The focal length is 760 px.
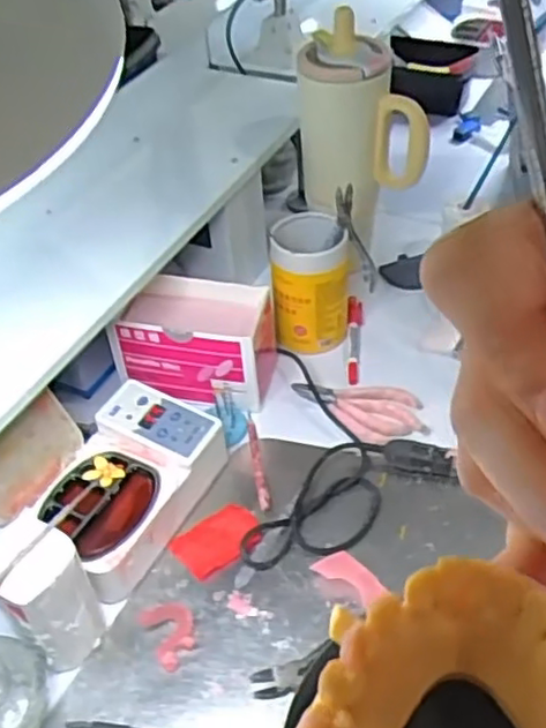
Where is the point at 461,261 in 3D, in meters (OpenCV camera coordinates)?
(0.035, -0.019, 0.143)

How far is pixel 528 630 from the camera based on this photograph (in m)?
0.141

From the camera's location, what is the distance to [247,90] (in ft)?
3.198

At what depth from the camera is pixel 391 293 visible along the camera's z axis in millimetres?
918

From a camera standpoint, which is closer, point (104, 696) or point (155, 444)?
point (104, 696)

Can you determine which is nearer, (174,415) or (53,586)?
(53,586)

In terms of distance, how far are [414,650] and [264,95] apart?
3.003 feet

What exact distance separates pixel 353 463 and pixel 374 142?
34.5 cm

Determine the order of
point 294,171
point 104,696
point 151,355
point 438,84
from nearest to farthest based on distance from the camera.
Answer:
1. point 104,696
2. point 151,355
3. point 294,171
4. point 438,84

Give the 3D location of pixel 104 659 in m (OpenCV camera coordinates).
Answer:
(-0.138, 0.242, 0.606)

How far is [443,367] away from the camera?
2.700 feet

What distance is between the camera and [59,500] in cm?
65.3

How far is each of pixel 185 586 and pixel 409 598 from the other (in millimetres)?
538

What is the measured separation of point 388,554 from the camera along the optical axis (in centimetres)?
66.0

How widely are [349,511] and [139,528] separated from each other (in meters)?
0.193

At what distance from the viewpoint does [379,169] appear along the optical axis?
846mm

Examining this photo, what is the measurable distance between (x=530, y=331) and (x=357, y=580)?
0.544 meters

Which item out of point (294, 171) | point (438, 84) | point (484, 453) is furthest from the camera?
point (438, 84)

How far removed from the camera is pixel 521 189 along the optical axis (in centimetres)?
109.4

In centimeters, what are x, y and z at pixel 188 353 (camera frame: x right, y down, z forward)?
(-8.4, -1.0, 75.4)

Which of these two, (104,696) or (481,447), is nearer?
(481,447)

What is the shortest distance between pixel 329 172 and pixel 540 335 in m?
0.735

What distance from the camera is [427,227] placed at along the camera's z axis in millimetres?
1005
